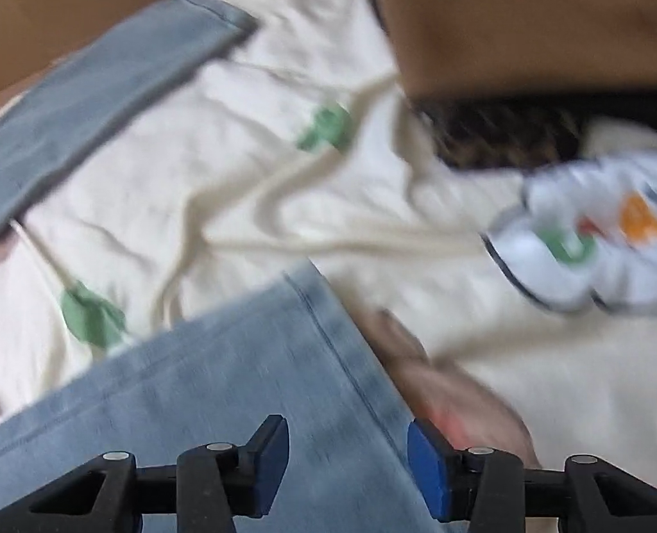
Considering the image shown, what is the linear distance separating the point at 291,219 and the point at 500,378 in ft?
0.516

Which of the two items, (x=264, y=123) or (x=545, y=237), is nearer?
(x=545, y=237)

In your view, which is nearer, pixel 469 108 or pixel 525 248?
pixel 525 248

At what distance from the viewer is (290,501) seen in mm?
212

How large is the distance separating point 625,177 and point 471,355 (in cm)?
15.5

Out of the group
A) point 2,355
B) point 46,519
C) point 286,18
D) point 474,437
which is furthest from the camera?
point 286,18

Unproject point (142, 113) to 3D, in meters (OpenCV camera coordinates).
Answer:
(-0.177, -0.148, 0.417)

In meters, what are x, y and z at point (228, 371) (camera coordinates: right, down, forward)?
(-0.054, 0.056, 0.249)

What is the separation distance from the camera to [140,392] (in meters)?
0.254

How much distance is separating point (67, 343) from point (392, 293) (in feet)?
0.743

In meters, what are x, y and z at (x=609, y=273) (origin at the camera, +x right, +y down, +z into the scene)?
(0.150, 0.000, 0.226)

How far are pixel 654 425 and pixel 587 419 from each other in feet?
0.127

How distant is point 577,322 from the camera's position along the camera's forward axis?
227mm

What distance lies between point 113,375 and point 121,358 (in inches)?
0.46

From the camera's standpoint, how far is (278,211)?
0.305 meters

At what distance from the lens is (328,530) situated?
0.660 ft

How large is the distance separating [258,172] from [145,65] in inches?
9.29

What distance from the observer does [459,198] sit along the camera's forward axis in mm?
276

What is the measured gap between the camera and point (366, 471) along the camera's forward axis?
214 millimetres

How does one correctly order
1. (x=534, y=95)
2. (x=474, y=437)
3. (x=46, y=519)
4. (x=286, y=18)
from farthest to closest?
(x=286, y=18) > (x=534, y=95) > (x=474, y=437) > (x=46, y=519)

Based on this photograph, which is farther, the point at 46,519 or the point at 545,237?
the point at 545,237

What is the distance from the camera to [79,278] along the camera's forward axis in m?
0.327

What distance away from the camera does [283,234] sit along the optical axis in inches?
11.60
